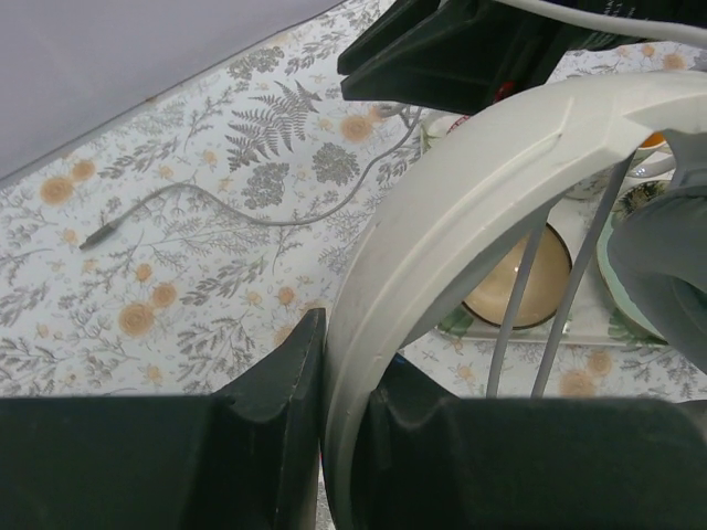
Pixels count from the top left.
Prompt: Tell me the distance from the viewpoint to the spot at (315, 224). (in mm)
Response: Approximately 532 mm.

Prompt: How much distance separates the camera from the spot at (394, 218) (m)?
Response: Maybe 0.10 m.

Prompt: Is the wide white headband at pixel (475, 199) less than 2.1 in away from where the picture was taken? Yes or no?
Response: No.

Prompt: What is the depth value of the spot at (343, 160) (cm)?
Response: 55 cm or so.

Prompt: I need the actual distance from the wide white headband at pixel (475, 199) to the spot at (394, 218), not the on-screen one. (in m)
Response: Just about 0.02 m.

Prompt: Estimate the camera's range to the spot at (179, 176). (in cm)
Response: Around 55 cm.

